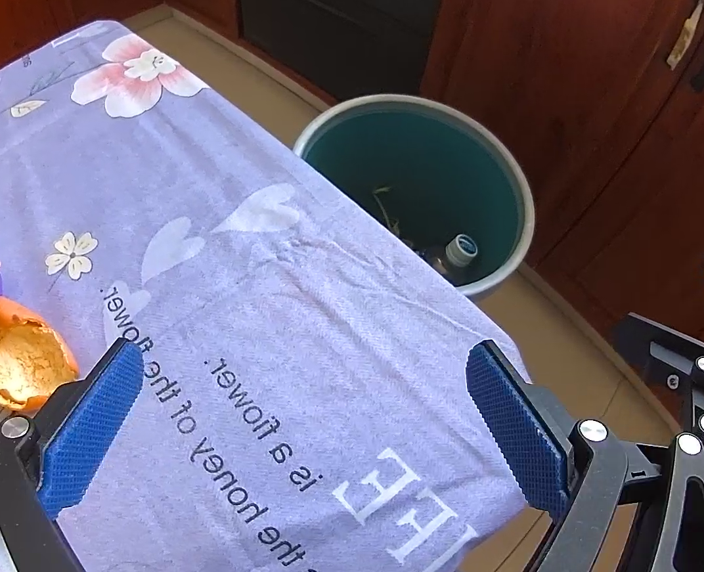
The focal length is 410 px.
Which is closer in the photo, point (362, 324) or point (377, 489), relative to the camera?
point (377, 489)

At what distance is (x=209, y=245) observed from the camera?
9.15 inches

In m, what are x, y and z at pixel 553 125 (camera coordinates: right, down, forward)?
(0.316, -0.230, 0.526)

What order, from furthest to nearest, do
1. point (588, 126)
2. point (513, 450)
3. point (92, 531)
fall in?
point (588, 126) > point (92, 531) > point (513, 450)

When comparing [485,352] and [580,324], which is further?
[580,324]

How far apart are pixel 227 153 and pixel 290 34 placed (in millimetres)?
745

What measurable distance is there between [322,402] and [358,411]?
0.02m

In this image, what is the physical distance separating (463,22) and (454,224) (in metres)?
0.32

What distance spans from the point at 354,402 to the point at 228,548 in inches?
3.94

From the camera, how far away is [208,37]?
106.5 centimetres

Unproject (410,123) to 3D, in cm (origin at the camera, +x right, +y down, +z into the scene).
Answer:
(6.7, -17.4, 41.1)

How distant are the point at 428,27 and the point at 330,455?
0.64m

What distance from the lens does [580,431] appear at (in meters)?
0.07

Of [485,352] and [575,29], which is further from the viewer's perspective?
[575,29]

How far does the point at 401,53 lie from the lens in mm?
642

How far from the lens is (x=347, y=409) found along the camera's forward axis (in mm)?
202

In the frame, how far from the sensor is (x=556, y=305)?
78.0 cm

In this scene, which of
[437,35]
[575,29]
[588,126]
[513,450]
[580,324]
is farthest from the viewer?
[580,324]

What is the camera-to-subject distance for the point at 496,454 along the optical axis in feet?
0.65

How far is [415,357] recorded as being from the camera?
220 mm

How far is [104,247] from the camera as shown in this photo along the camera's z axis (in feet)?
0.73

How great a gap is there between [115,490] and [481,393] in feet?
0.59

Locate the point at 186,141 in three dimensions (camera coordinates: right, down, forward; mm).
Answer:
(-124, -107, 270)
